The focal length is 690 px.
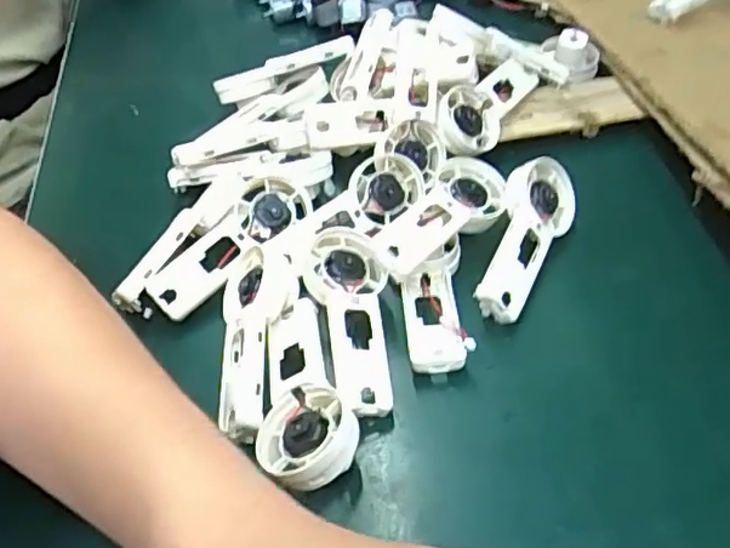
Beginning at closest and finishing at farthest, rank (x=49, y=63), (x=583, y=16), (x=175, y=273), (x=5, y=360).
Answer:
(x=5, y=360) → (x=175, y=273) → (x=583, y=16) → (x=49, y=63)

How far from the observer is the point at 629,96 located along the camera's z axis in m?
0.419

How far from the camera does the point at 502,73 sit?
0.411m

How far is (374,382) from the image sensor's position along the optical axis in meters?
0.287

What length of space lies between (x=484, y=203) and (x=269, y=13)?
28.4 cm

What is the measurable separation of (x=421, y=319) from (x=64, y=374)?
0.519 feet

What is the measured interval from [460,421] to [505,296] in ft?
0.202

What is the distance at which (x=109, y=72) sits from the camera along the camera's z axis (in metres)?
0.493

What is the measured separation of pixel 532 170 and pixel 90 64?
0.333m

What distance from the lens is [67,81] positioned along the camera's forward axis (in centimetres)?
47.6

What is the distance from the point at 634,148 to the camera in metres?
0.404

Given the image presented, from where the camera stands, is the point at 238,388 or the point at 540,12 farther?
the point at 540,12

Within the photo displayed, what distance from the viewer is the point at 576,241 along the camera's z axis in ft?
1.163

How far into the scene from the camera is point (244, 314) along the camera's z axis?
0.302m

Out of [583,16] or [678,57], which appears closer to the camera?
[678,57]

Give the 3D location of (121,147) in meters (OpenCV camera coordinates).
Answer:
(-0.162, -0.084, 0.458)

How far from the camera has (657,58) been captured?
0.430 meters

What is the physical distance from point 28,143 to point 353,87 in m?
0.434

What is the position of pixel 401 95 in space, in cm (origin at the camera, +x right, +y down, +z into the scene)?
(2.1, -10.3, 39.7)

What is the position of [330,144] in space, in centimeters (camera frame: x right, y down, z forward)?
(-1.9, -7.0, 37.5)

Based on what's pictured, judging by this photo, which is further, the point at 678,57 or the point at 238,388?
the point at 678,57

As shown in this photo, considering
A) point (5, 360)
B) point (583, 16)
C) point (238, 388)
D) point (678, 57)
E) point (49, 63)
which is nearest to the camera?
point (5, 360)

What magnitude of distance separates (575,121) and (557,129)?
12 mm
